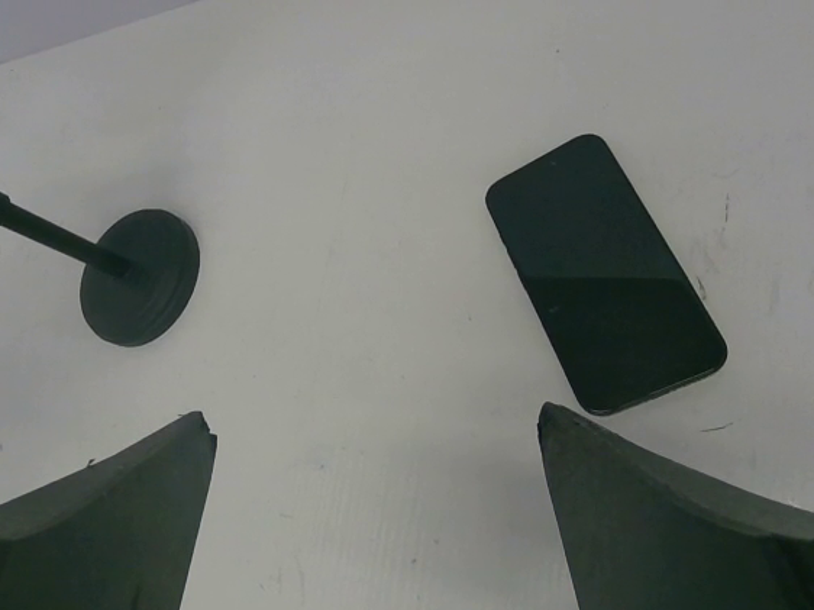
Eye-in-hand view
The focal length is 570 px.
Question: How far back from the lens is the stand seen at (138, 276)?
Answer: Approx. 42.7 centimeters.

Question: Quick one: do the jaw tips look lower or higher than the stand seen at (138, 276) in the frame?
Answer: Lower.

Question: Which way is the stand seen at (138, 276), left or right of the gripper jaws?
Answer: Left.

